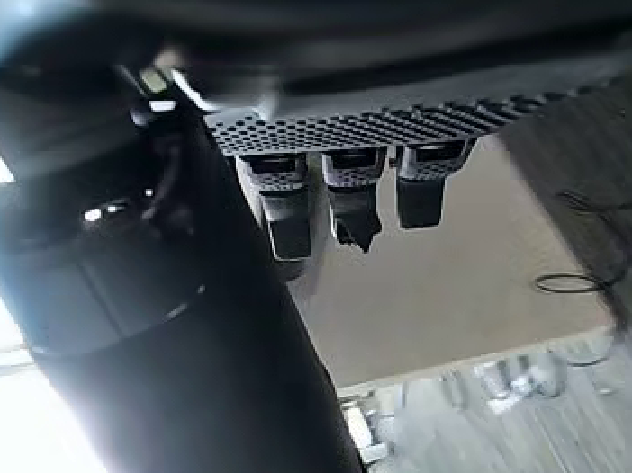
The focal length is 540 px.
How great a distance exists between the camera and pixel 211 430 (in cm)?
7.3

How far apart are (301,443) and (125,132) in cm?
5.1

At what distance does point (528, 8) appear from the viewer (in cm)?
5.6

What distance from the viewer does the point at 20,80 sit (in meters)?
0.060

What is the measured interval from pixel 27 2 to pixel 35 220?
0.078ft

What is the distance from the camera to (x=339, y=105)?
0.212ft

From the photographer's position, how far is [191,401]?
0.071 m

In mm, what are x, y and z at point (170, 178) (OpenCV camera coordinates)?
(-18, -7, 65)

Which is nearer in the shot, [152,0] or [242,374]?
[152,0]

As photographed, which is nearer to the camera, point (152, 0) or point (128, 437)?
point (152, 0)

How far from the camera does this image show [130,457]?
2.85 inches

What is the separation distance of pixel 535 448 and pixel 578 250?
0.467 metres

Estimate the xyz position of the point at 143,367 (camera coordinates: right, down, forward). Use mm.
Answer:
(-23, 17, 68)

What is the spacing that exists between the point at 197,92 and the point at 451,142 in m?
0.086

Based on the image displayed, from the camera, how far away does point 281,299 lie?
79mm

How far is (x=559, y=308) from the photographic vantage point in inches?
37.86

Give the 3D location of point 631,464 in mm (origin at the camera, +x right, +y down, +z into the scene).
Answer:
(552, 406, 977)

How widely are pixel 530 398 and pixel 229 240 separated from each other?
4.219ft

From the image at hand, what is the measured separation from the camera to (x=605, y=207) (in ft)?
3.238

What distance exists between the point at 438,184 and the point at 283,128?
8.5 centimetres
